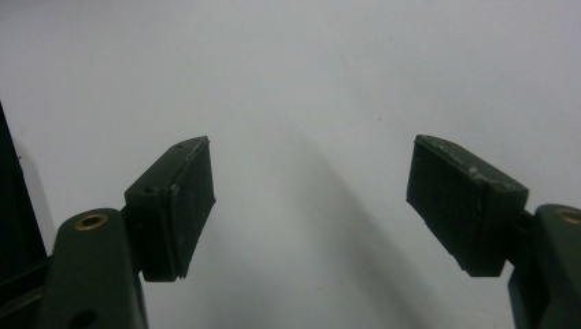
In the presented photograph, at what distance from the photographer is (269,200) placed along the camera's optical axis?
15.4 centimetres

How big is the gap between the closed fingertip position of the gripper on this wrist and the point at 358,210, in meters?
0.045

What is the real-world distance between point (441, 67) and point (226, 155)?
135 mm

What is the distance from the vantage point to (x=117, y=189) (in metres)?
0.168

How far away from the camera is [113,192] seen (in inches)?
6.60

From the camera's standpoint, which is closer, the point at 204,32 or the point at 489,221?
the point at 489,221

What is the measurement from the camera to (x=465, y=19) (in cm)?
18.5

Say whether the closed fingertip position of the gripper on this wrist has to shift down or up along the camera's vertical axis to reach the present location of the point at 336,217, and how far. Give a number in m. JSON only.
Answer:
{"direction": "down", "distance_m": 0.020}

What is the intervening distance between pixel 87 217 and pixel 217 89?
0.133 m

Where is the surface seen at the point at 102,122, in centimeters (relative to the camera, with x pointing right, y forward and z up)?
(-12.1, 19.1, 2.7)

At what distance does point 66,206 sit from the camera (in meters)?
0.169

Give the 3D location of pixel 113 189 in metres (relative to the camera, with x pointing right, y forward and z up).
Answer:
(-0.101, 0.169, -0.015)

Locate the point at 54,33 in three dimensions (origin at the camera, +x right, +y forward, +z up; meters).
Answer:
(-0.188, 0.235, 0.104)

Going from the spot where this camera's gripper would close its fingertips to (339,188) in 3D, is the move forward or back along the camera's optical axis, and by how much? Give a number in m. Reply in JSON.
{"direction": "forward", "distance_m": 0.040}

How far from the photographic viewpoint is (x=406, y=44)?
18.3 centimetres

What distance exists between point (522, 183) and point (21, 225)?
26.0 centimetres

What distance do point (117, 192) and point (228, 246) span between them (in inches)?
2.92

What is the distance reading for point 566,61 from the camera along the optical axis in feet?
0.540

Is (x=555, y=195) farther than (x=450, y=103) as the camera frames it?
No

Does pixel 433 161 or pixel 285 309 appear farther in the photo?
pixel 285 309

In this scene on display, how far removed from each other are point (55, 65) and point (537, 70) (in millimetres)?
318

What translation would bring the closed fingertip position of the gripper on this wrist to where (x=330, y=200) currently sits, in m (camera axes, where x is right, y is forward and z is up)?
(0.012, 0.038, -0.012)

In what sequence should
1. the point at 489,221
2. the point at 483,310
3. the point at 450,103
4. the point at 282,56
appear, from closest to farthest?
the point at 489,221 < the point at 483,310 < the point at 450,103 < the point at 282,56

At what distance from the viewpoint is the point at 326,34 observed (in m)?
0.194

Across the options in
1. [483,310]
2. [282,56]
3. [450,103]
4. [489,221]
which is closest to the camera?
[489,221]

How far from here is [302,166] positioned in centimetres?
16.0

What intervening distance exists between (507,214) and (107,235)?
3.57 inches
